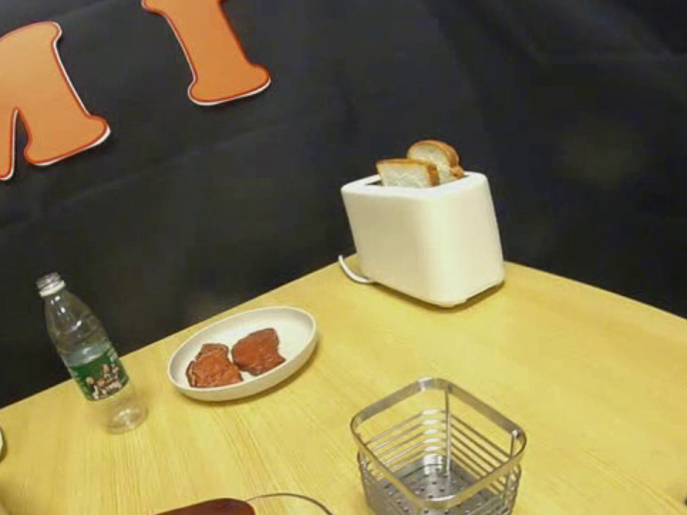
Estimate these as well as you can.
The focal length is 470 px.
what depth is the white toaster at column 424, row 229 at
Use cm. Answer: The camera is 52.6 centimetres from the white toaster at column 424, row 229.
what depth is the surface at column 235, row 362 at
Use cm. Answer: The camera is 55.7 centimetres from the surface at column 235, row 362.
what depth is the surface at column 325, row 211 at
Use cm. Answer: The camera is 89.3 centimetres from the surface at column 325, row 211.
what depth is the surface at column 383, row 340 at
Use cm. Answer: The camera is 54.5 centimetres from the surface at column 383, row 340.
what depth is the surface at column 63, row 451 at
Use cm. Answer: The camera is 42.7 centimetres from the surface at column 63, row 451.
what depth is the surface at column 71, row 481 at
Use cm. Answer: The camera is 36.5 centimetres from the surface at column 71, row 481.
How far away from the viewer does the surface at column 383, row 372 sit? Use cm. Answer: The surface at column 383, row 372 sits about 47.5 centimetres away.
